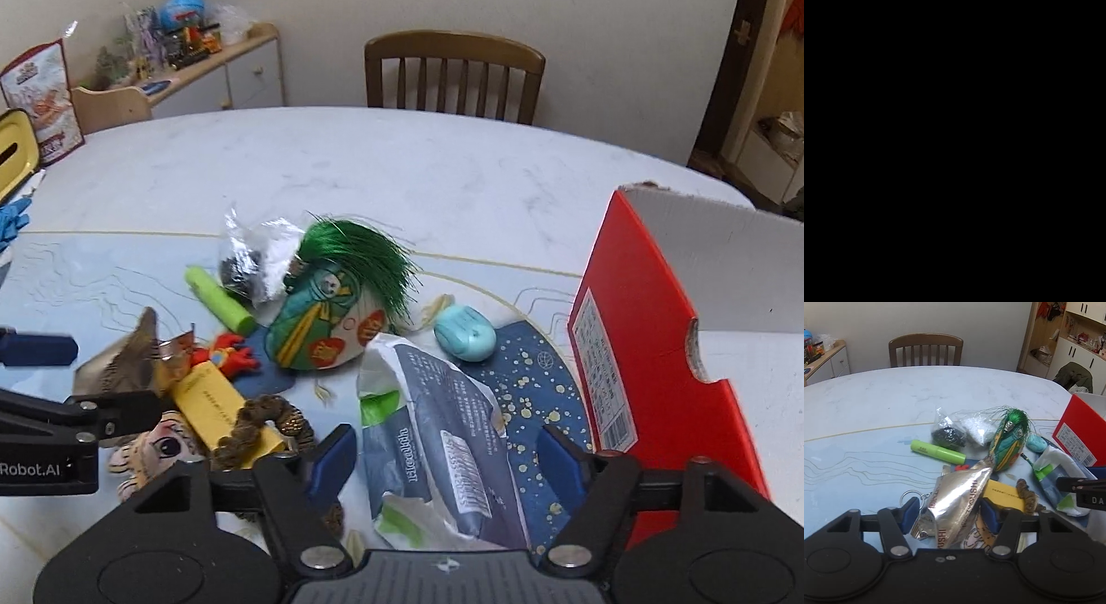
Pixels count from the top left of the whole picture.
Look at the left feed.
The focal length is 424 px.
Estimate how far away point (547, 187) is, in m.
0.398
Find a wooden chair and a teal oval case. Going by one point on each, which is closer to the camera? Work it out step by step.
Wooden chair: at (453, 46), depth: about 87.1 cm
Teal oval case: at (464, 332), depth: about 24.3 cm
Depths: 24.3 < 87.1
Closer to the camera: teal oval case
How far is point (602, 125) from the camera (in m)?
1.081
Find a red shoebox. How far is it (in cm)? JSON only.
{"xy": [637, 323], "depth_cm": 18.1}
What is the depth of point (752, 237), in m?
0.219
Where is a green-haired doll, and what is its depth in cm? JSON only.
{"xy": [333, 305], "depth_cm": 21.0}
